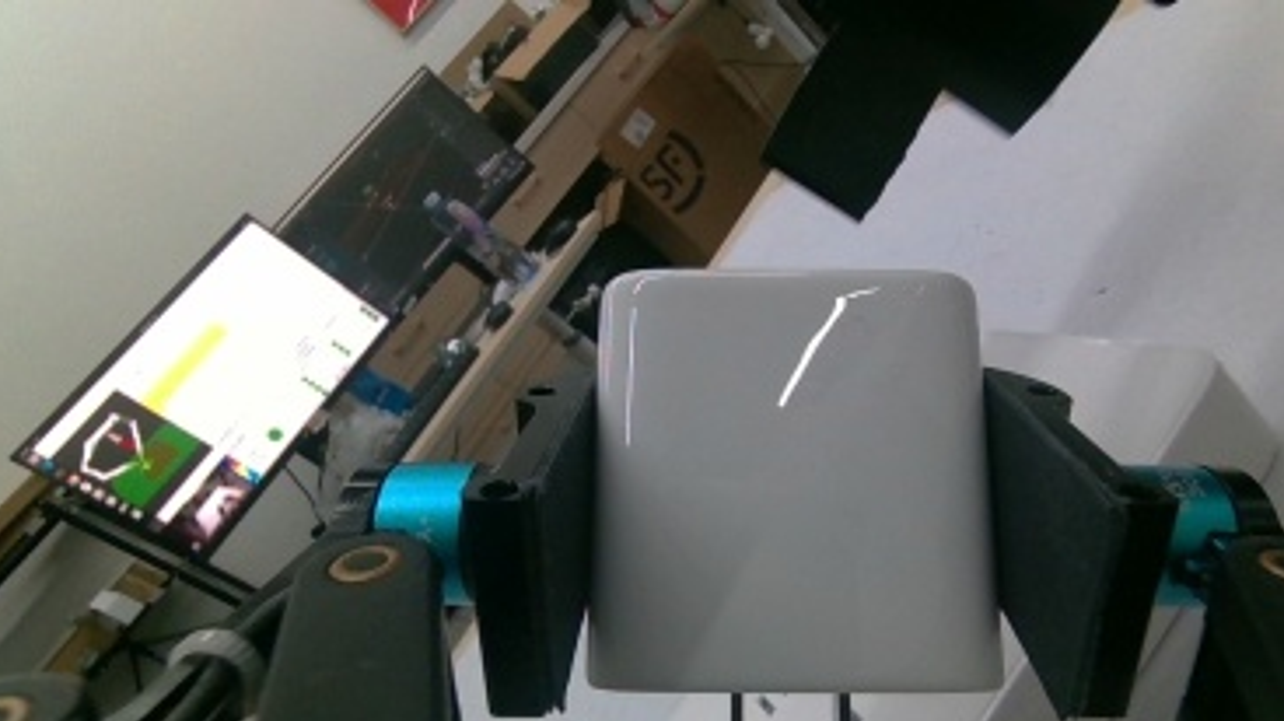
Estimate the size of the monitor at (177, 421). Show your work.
Actual span ≈ 61.6 cm
Endpoints: (104, 516), (303, 259)
Apparent span = √((303 - 104)² + (516 - 259)²) = 325 px
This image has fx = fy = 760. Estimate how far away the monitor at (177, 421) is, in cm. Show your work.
Distance = focal length · actual span / apparent span = 760 · 61.6 / 325 = 144.0 cm
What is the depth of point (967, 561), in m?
0.08
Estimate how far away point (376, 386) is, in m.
1.79
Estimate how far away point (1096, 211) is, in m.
0.26
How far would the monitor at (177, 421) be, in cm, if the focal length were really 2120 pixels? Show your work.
Distance = focal length · actual span / apparent span = 2120 · 61.6 / 325 = 401.8 cm
